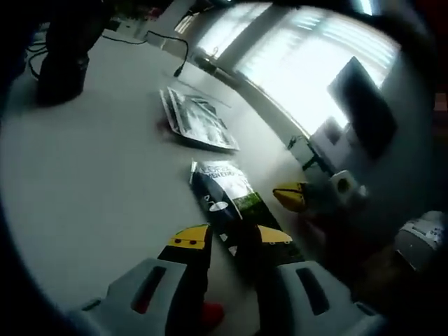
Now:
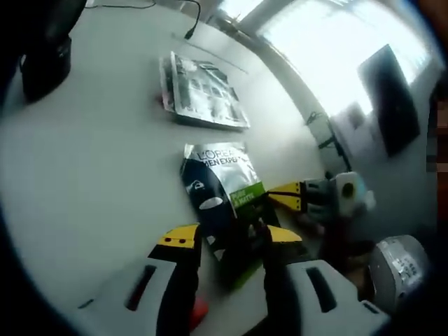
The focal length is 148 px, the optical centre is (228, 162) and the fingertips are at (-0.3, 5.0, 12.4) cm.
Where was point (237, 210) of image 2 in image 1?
[241, 212]
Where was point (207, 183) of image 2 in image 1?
[213, 191]
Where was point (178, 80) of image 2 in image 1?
[178, 110]
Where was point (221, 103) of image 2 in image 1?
[214, 130]
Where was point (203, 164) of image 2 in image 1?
[207, 176]
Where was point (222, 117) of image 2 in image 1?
[217, 141]
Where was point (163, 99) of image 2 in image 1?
[169, 122]
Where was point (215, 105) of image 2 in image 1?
[209, 131]
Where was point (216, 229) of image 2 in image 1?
[227, 228]
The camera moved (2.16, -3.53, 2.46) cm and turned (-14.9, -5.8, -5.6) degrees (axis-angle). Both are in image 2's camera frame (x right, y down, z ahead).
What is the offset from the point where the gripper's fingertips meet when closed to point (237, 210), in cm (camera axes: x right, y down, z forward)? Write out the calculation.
Same point in image 1: (241, 212)
Lens distortion: small
With the camera's turn undone = (241, 212) rotated by (14.9, 5.8, 5.6) degrees = (252, 174)
Shift in y = 174 − 210 = -36 px
Pixels from centre = 174 − 162 = 12 px
Depth = (focal length × move down − pixels from centre × move ahead) ÷ shift = (148 × (-3.53) − 12 × 2.46) ÷ (-36) = (-522.44 − 29.52) ÷ (-36) = -551.96 ÷ (-36) = 15.3 cm
Right of the camera = (x − centre x) × depth ÷ focal length = (237 − 228) × 15.3 ÷ 148 = 0.9 cm
Down from the camera = (y − centre y) × depth ÷ focal length = (210 − 162) × 15.3 ÷ 148 = 5.0 cm
Offset = (right, down, depth) − fingertips = (0.9, 5.0, 15.3) − (-0.3, 5.0, 12.4) = (1.2, 0.0, 2.9) cm
Would the fingertips close on that exact spot? no
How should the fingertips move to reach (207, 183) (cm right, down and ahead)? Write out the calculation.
Same point in image 1: (213, 191)
Lens distortion: small
With the camera's turn undone = (213, 191) rotated by (14.9, 5.8, 5.6) degrees = (227, 151)
Shift in y = 151 − 183 = -32 px
Pixels from centre = 151 − 162 = -11 px
Depth = (focal length × move down − pixels from centre × move ahead) ÷ shift = (148 × (-3.53) − (-11) × 2.46) ÷ (-32) = (-522.44 − (-27.06)) ÷ (-32) = -495.38 ÷ (-32) = 15.5 cm
Right of the camera = (x − centre x) × depth ÷ focal length = (207 − 228) × 15.5 ÷ 148 = -2.2 cm
Down from the camera = (y − centre y) × depth ÷ focal length = (183 − 162) × 15.5 ÷ 148 = 2.2 cm
Offset = (right, down, depth) − fingertips = (-2.2, 2.2, 15.5) − (-0.3, 5.0, 12.4) = (-1.9, -2.8, 3.1) cm
Would the fingertips close on that exact spot? no
